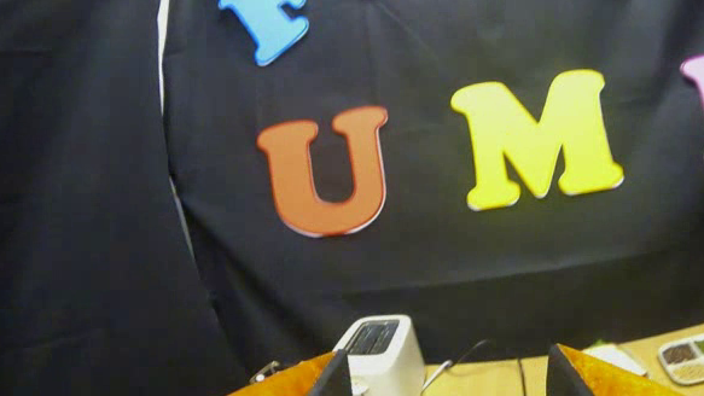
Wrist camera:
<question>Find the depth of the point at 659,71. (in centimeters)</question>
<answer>I'd estimate 58.2 cm.</answer>
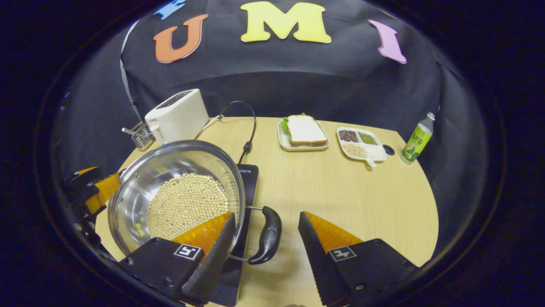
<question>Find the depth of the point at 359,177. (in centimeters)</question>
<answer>I'd estimate 33.1 cm.</answer>
